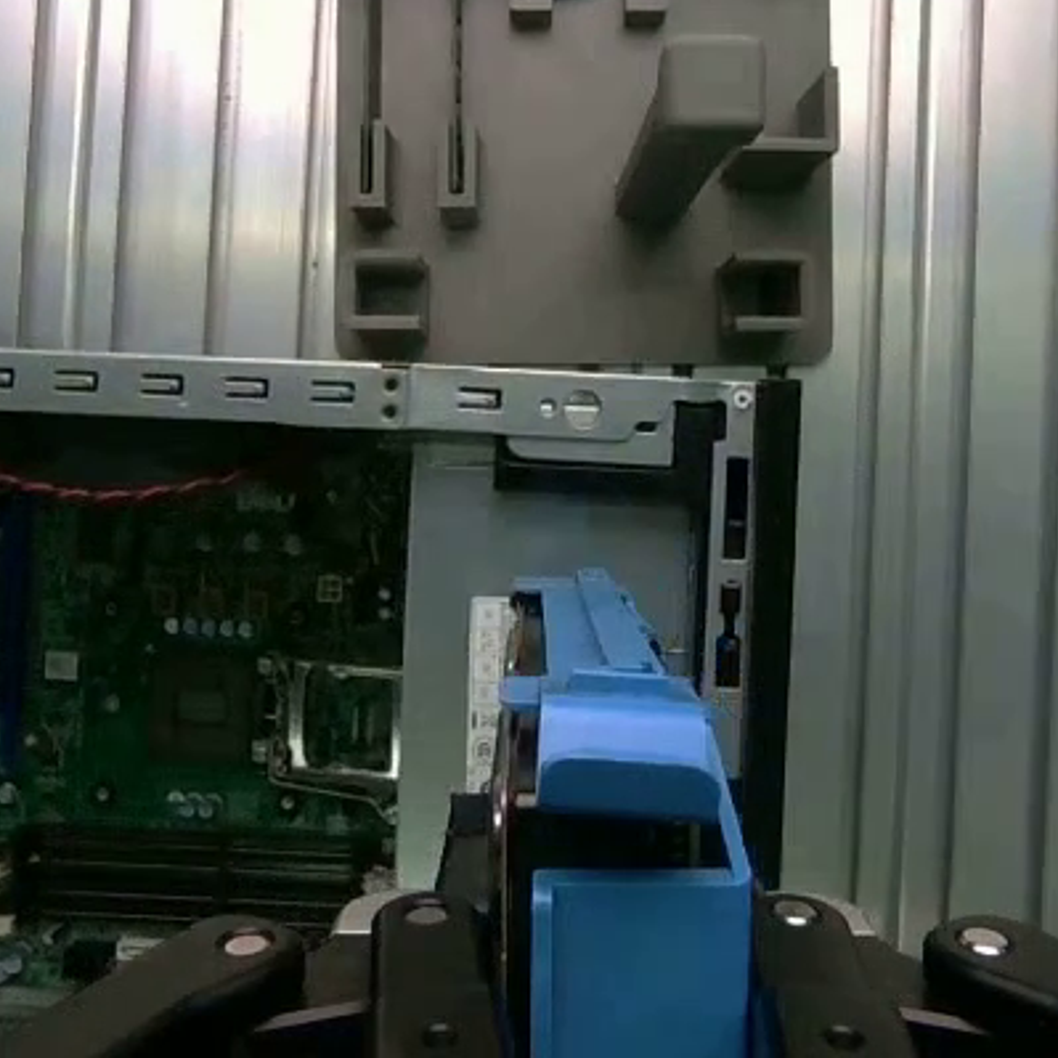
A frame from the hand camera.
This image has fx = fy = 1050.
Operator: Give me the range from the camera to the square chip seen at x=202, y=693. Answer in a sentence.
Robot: The square chip seen at x=202, y=693 lies at roughly 42.1cm from the camera.
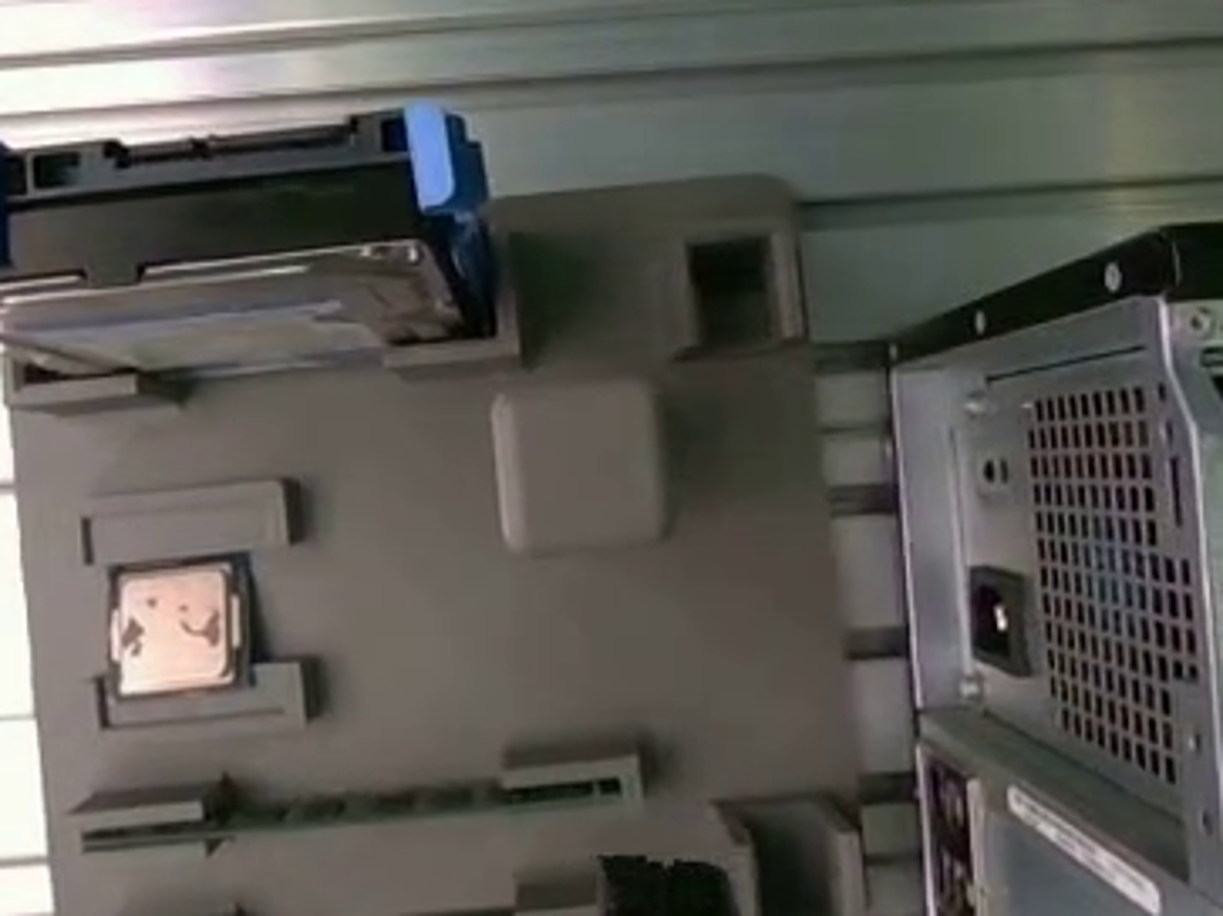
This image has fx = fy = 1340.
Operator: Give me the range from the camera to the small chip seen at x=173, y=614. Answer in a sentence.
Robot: The small chip seen at x=173, y=614 lies at roughly 35.0cm from the camera.
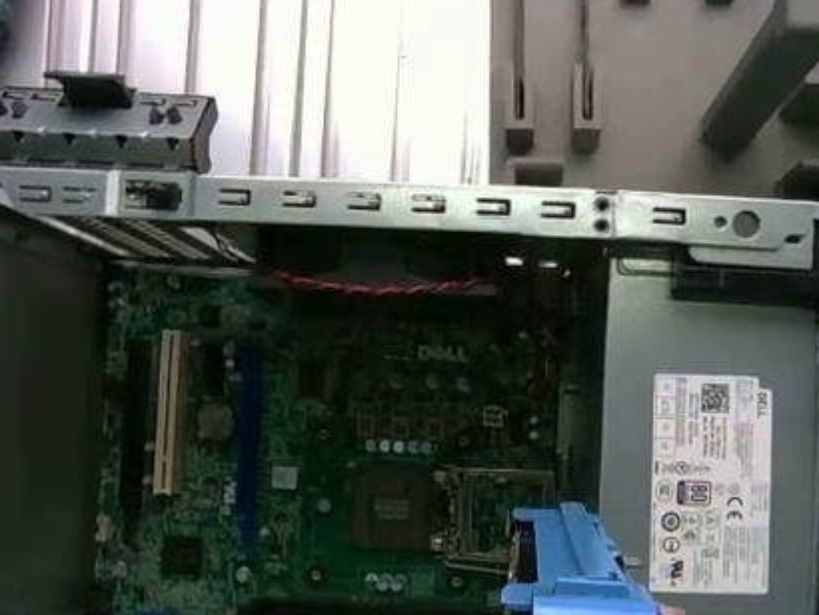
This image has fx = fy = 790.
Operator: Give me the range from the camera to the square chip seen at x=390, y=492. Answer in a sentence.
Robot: The square chip seen at x=390, y=492 lies at roughly 41.9cm from the camera.
